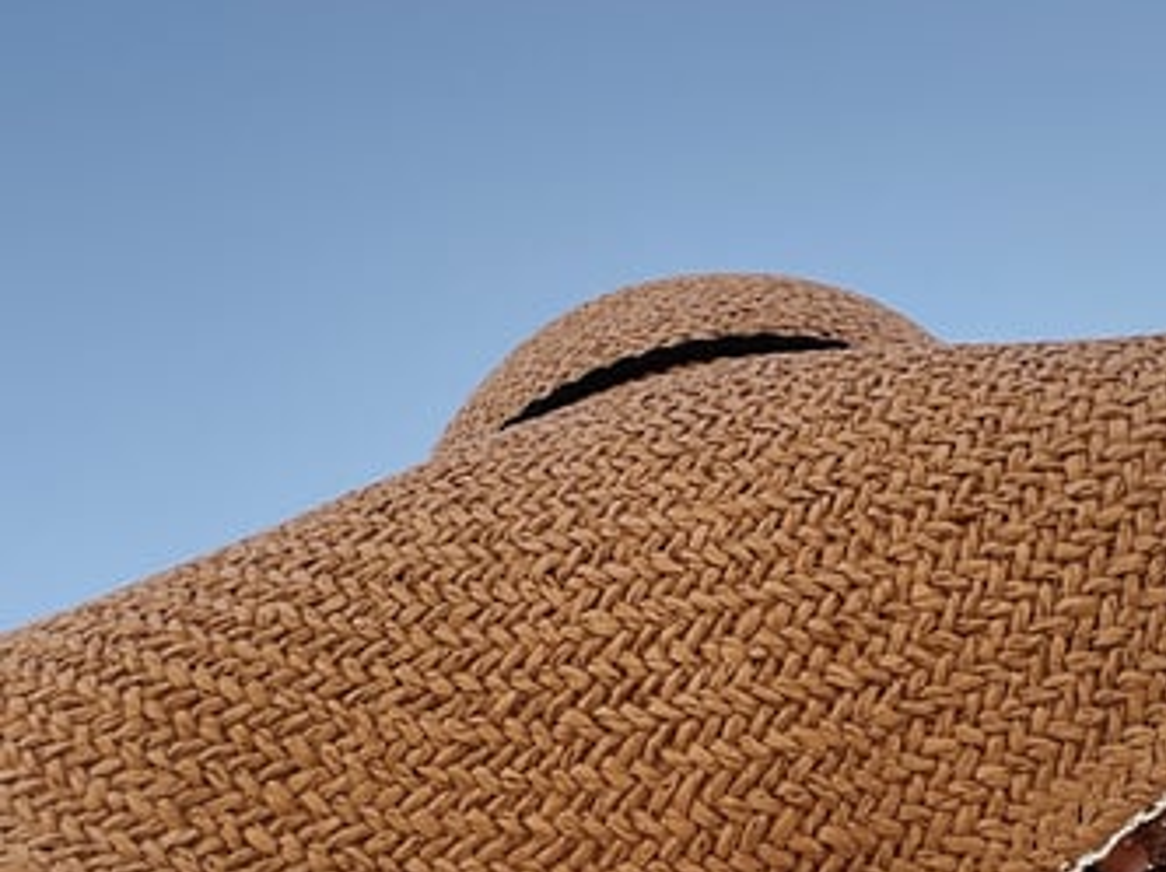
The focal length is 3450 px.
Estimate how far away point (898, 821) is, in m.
0.790
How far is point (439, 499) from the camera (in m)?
0.850
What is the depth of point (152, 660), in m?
0.836
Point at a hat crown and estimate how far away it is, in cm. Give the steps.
Pixel: (667, 330)
Opposite edges: (446, 428), (905, 316)
Span in the image = sqrt((905 - 446)^2 + (428 - 316)^2) = 472 px
Actual span: about 14.0 cm
Depth = focal length * actual span / span in the image = 3450 * 14.0 / 472 = 102.3 cm
